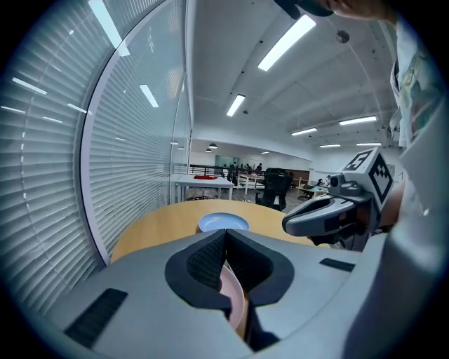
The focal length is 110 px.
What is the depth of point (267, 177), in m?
1.69
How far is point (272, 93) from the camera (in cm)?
287.2
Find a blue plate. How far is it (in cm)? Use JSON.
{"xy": [223, 223], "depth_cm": 54.2}
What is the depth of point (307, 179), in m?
5.81
